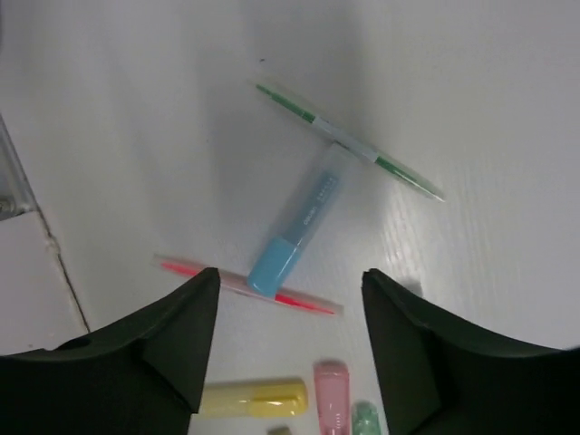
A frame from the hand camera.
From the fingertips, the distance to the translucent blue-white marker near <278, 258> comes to 0.104 meters.
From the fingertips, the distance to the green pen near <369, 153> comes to 0.121 meters.
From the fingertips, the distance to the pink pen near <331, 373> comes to 0.155 meters.
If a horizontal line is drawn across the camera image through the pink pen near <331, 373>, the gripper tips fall above it.
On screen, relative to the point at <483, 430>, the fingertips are higher.
